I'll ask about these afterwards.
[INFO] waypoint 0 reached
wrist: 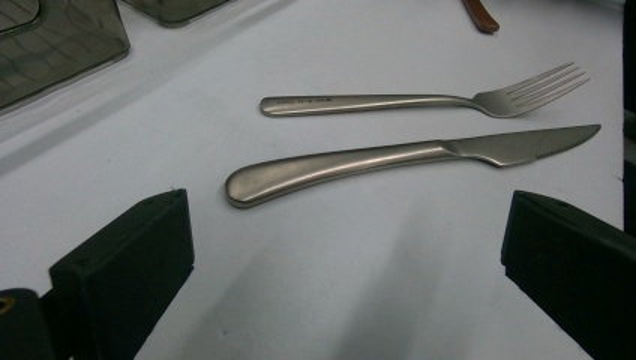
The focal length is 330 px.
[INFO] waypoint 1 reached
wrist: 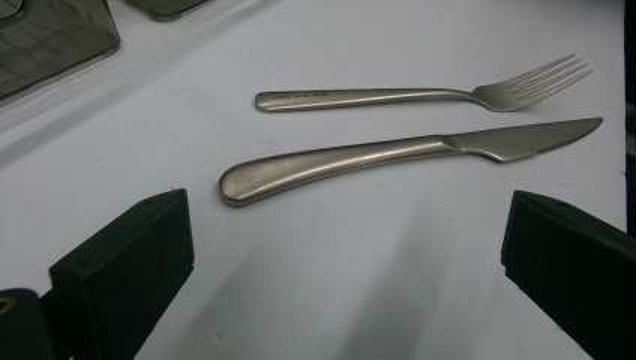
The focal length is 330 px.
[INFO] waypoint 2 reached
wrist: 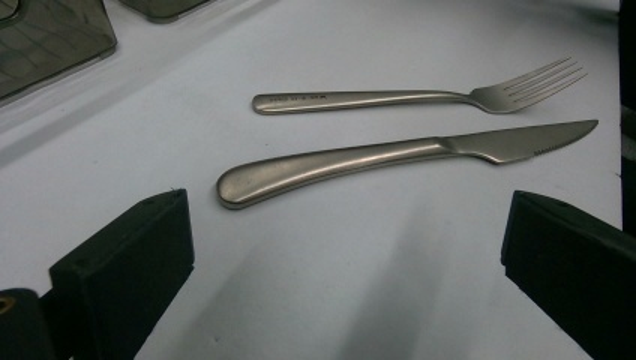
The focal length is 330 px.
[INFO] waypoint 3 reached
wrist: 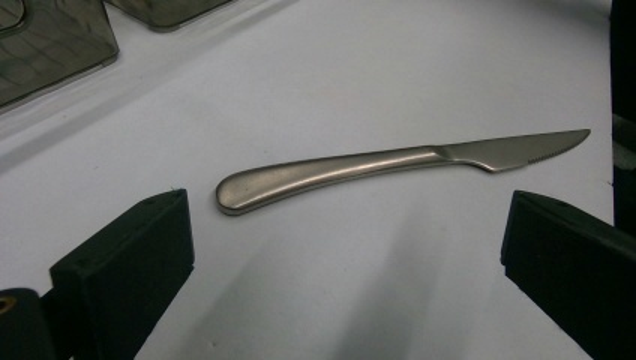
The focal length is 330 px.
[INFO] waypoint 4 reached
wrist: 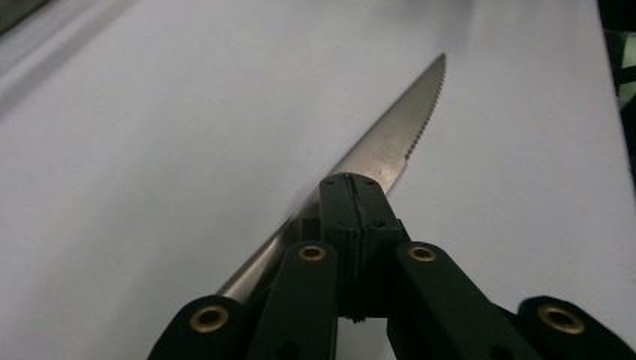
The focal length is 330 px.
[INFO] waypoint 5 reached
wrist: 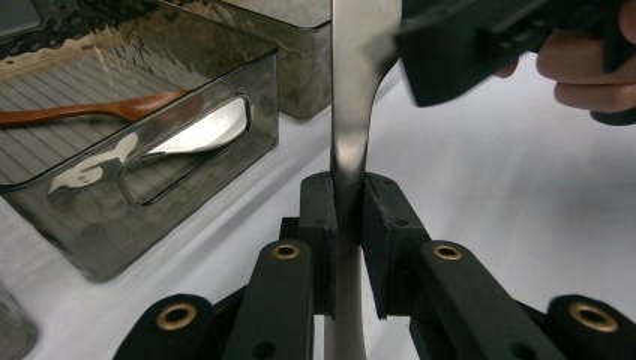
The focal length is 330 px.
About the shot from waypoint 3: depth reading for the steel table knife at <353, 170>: 15.5 cm
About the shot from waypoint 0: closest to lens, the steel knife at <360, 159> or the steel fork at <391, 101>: the steel knife
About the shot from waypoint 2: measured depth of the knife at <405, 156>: 15.9 cm
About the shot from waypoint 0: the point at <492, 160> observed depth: 17.3 cm
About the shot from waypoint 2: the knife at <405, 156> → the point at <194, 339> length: 11.8 cm
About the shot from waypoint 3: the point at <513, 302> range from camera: 13.2 cm
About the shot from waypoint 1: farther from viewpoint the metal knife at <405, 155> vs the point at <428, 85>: the point at <428, 85>
